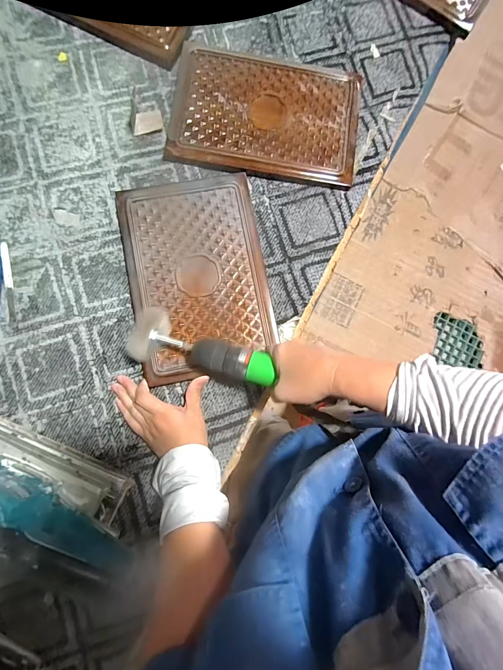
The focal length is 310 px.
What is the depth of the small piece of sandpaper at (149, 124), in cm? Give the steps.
Edge pixels: (132, 127), (163, 120)
True size ~ 5.1 cm
Size in pixels = sqrt((163 - 132)**2 + (127 - 120)**2) = 32 px
Depth = focal length * true size / size in pixels = 310 * 5.1 / 32 = 49.4 cm
